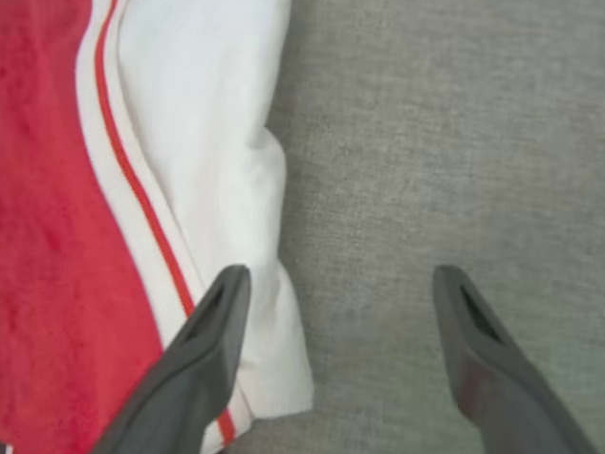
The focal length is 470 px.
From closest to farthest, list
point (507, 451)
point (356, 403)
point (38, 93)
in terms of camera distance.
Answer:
point (507, 451), point (356, 403), point (38, 93)

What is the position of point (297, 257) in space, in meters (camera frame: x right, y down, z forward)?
(-0.001, 0.009, 0.134)

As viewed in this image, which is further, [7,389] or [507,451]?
[7,389]

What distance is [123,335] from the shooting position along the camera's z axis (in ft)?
0.424

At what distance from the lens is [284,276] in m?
0.123

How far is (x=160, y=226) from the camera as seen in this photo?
5.11 inches

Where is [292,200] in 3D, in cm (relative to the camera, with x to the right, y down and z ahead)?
(-0.3, -0.8, 13.9)

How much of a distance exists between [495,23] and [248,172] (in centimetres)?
9.0

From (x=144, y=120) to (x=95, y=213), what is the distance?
0.097ft

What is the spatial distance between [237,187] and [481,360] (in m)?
0.071

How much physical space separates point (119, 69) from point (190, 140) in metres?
0.034

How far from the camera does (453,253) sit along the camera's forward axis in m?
0.127

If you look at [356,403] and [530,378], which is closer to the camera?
[530,378]

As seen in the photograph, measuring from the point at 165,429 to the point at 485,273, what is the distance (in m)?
0.091

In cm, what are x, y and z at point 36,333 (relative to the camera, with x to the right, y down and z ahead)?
(-7.6, 3.0, 13.6)

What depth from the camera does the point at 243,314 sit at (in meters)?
0.099

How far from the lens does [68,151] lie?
0.455ft

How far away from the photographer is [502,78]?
13.6cm

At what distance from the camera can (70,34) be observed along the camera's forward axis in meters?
0.147

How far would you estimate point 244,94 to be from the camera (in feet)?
0.412

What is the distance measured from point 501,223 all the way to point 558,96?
0.042m

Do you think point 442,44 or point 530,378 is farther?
point 442,44

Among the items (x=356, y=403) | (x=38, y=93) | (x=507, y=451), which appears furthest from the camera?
(x=38, y=93)
